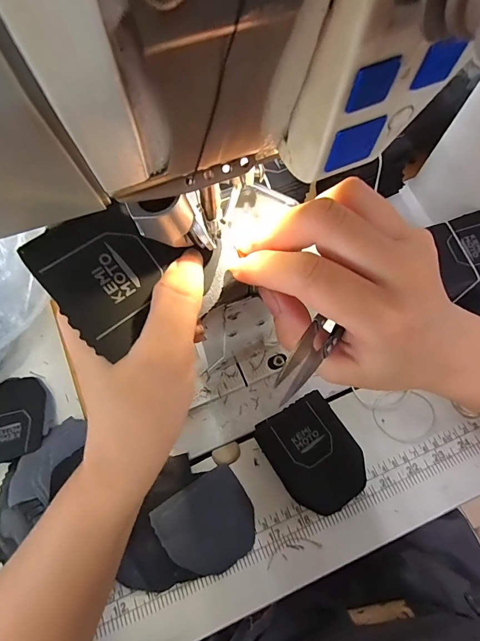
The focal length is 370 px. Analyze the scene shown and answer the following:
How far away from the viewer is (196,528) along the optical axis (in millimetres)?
286

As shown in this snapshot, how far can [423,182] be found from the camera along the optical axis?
38.1cm

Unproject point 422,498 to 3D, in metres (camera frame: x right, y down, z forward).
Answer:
(0.147, 0.143, 0.294)

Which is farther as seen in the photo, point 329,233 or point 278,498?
point 278,498

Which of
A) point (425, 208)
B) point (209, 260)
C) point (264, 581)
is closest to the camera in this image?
point (209, 260)

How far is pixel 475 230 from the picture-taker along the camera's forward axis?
32.5cm

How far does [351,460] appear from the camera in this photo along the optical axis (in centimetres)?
28.4

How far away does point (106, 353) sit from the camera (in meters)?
0.154

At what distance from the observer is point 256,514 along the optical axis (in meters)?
0.298

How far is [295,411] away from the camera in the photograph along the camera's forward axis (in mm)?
293

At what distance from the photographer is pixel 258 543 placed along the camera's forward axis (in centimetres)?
28.8

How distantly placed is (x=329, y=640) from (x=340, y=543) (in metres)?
0.071

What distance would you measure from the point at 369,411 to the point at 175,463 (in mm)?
174

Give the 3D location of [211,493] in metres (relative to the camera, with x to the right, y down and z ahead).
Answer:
(-0.023, 0.140, 0.298)

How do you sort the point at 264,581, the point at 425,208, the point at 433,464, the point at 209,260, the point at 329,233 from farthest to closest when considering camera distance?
the point at 425,208 → the point at 433,464 → the point at 264,581 → the point at 209,260 → the point at 329,233

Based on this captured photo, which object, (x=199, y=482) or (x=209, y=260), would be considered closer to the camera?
(x=209, y=260)

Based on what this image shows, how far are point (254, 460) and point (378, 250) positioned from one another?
229 millimetres

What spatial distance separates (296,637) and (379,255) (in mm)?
355

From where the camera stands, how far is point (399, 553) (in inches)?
14.84

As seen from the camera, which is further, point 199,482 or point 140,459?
point 199,482

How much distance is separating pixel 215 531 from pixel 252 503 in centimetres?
3.6

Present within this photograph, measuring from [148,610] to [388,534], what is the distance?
0.191 meters

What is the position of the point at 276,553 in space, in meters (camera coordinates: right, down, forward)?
(0.028, 0.182, 0.285)
